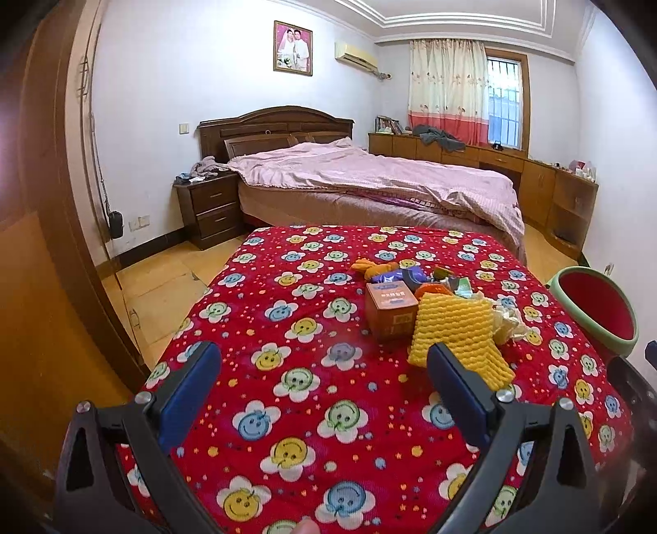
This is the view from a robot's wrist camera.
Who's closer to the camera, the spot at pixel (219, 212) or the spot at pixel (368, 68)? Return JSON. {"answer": "spot at pixel (219, 212)"}
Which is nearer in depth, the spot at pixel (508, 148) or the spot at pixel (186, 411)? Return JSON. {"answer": "spot at pixel (186, 411)"}
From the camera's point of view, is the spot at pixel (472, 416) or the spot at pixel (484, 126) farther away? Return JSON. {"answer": "spot at pixel (484, 126)"}
